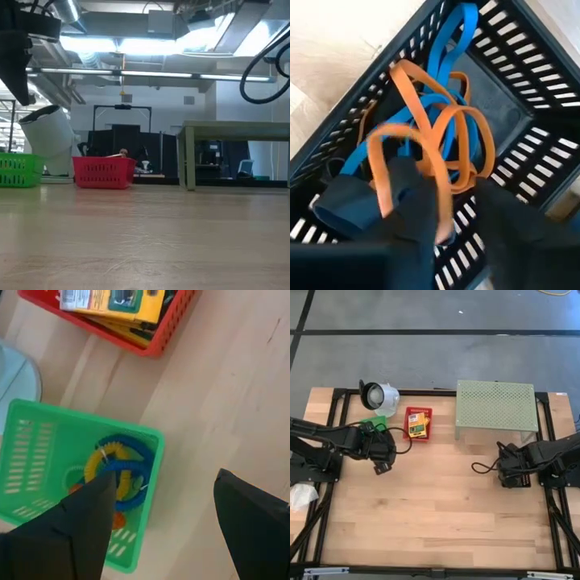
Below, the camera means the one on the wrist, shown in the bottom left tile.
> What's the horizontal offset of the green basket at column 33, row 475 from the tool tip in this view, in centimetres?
12.5 cm left
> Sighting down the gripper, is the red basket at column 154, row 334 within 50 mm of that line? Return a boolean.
False
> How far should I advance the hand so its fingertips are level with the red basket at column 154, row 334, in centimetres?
13.2 cm
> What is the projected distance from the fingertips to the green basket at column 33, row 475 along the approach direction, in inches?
5.9 in
